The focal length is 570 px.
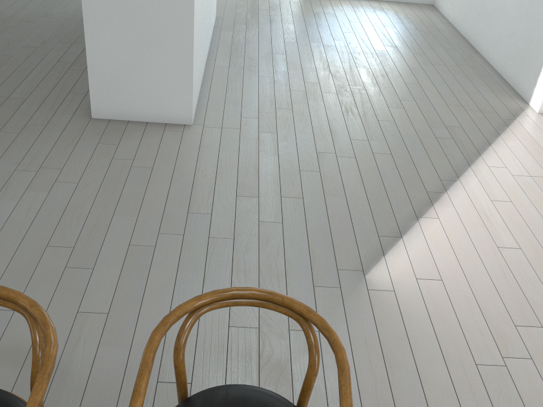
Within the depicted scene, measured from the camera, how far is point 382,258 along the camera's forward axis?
298 cm

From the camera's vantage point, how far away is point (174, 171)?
350cm

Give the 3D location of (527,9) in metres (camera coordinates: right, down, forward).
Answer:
(2.27, -1.72, 5.01)

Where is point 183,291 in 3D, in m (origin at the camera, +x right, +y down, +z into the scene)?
(-0.40, 0.41, 2.65)

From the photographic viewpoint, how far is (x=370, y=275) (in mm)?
2856

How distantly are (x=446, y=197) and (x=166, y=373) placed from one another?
2.08 meters

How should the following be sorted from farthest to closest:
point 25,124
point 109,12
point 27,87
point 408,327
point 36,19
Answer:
point 36,19, point 27,87, point 25,124, point 109,12, point 408,327

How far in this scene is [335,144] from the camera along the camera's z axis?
3985 millimetres

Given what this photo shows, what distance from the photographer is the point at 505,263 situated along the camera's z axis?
3035mm

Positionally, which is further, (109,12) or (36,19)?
(36,19)

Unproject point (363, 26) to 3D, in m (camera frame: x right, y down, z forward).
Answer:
(1.05, -2.01, 6.43)

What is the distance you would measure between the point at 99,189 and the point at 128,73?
3.15 feet

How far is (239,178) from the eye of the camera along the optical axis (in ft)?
11.5

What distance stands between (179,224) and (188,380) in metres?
1.01

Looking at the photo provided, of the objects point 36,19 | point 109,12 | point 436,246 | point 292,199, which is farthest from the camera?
point 36,19

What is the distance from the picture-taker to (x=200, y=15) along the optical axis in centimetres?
410

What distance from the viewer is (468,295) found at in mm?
2802

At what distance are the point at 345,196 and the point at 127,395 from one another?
177 cm

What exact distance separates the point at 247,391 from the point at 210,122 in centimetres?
272

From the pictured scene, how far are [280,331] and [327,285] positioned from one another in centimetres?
39

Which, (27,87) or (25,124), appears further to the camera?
(27,87)

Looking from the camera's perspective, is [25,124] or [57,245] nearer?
[57,245]

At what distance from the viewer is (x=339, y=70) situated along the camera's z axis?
5.19m
